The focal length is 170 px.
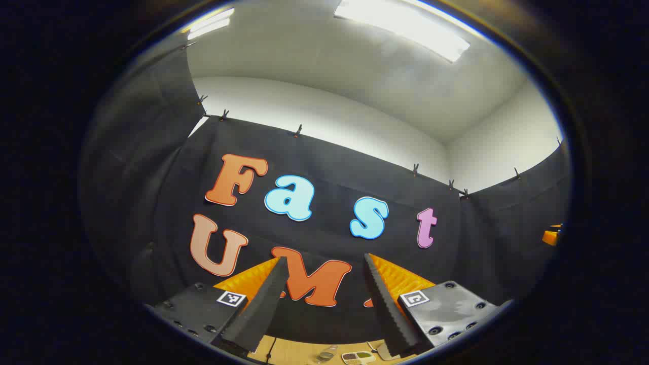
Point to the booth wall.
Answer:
(487, 238)

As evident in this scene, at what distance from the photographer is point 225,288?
0.06 meters
